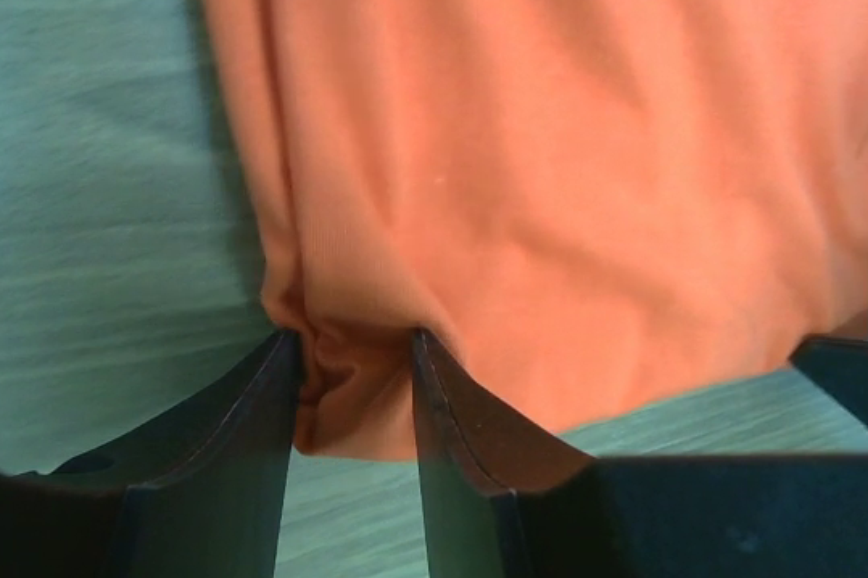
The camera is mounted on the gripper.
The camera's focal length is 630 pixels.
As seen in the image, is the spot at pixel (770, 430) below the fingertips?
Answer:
Yes.
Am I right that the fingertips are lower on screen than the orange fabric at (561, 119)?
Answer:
Yes.
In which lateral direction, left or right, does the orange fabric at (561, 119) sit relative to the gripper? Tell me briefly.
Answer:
The orange fabric at (561, 119) lies to the gripper's right.
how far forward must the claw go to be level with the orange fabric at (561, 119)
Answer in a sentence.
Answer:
The forward distance from the fingertips along the gripper's axis to the orange fabric at (561, 119) is 4.2 cm.
